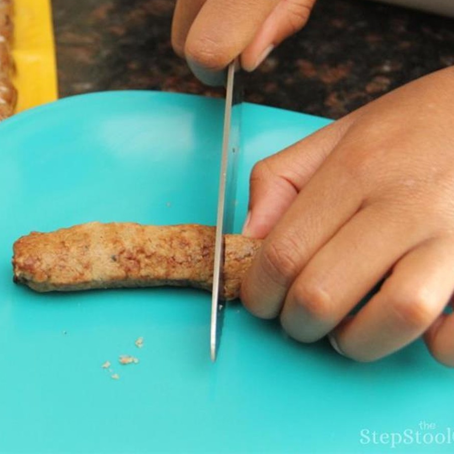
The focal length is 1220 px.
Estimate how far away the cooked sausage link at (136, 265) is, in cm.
36.2
